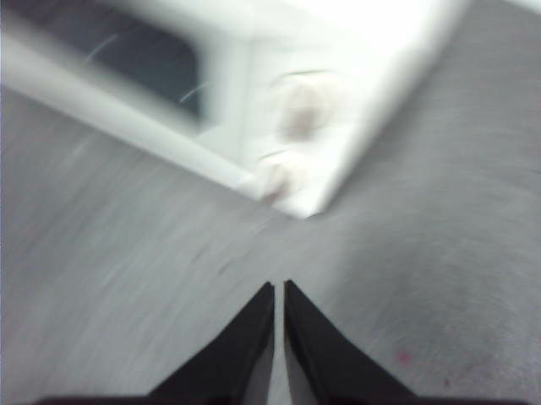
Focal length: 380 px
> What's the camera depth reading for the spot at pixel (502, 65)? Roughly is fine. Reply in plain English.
The spot at pixel (502, 65) sits about 49 centimetres away.
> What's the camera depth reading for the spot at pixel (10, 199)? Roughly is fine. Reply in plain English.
The spot at pixel (10, 199) sits about 32 centimetres away.
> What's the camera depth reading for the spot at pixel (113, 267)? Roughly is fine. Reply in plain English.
The spot at pixel (113, 267) sits about 30 centimetres away.
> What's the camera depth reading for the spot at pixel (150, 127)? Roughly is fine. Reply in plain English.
The spot at pixel (150, 127) sits about 30 centimetres away.
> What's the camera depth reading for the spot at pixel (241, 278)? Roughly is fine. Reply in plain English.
The spot at pixel (241, 278) sits about 31 centimetres away.
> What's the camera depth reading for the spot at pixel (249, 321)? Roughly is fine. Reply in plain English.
The spot at pixel (249, 321) sits about 9 centimetres away.
